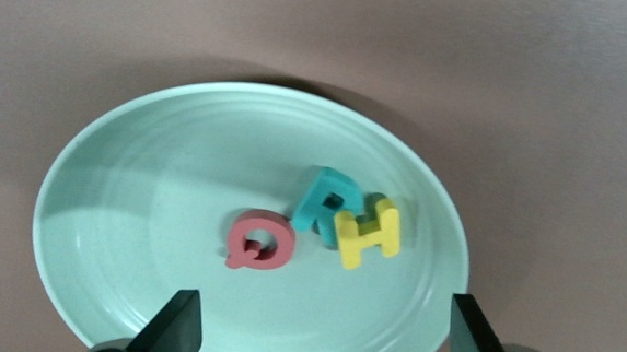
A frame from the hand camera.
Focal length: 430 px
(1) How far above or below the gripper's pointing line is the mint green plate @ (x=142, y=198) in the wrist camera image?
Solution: The up/down move of the end effector in its own frame that lines it up with the mint green plate @ (x=142, y=198) is 3.7 cm up.
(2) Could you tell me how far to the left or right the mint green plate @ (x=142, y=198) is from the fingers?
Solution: The lateral offset of the mint green plate @ (x=142, y=198) from the gripper fingertips is 9.2 cm to the left.
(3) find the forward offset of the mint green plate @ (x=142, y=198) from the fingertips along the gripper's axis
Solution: Along where the gripper points, the separation between its tips and the mint green plate @ (x=142, y=198) is 4.3 cm.
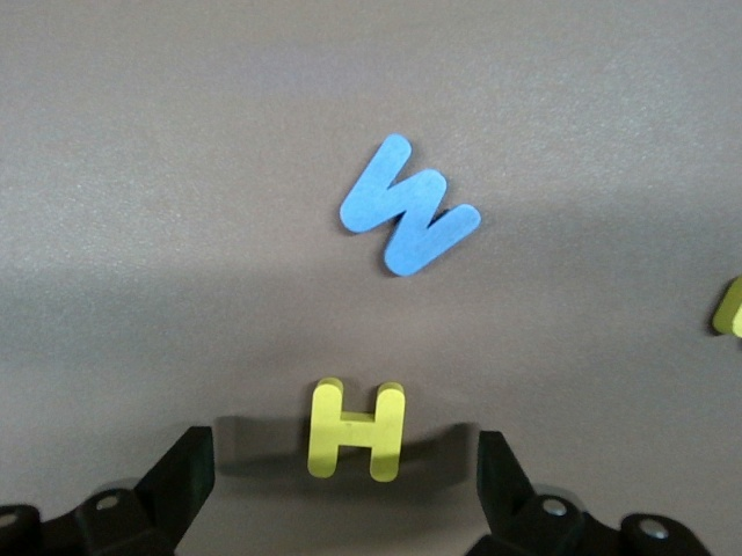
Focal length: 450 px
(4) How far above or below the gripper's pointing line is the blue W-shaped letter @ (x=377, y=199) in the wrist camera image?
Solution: The up/down move of the end effector in its own frame that lines it up with the blue W-shaped letter @ (x=377, y=199) is 9.0 cm up.
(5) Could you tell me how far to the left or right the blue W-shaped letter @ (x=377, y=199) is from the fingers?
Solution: The lateral offset of the blue W-shaped letter @ (x=377, y=199) from the gripper fingertips is 1.1 cm to the right.
